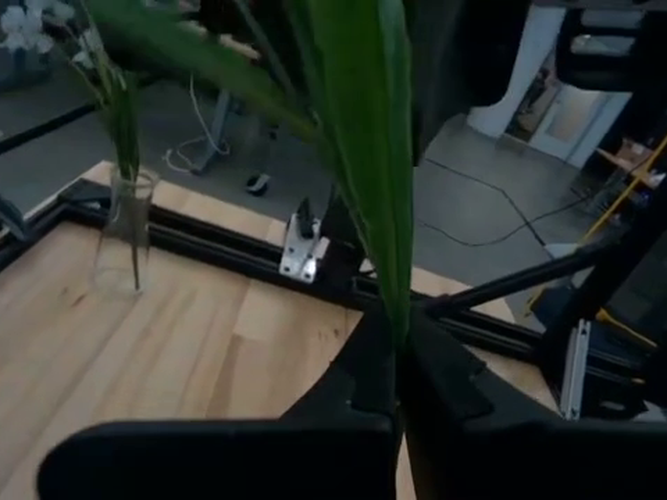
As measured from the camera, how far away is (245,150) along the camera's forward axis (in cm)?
318.9

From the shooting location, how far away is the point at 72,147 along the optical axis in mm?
2450

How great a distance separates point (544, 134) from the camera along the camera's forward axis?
5.397 metres

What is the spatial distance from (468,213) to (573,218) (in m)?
1.839

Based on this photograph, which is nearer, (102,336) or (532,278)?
(102,336)

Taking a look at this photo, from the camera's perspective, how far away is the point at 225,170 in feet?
9.285

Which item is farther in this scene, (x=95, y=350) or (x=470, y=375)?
(x=95, y=350)

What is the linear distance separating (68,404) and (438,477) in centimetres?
41.7

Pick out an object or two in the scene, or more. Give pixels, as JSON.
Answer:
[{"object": "sprig", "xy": [393, 250]}]

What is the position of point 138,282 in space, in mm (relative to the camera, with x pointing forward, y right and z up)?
(535, -226, -38)

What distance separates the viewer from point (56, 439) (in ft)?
1.207

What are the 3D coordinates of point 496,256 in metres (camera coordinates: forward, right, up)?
(3.225, 1.196, -0.047)

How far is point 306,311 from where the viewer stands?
61.5 cm

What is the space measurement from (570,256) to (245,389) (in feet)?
1.554

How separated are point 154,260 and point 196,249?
0.180 ft

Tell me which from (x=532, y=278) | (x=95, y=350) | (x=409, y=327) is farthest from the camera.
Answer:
(x=532, y=278)

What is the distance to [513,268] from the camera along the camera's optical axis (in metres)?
3.168

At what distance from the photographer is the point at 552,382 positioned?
0.675 metres
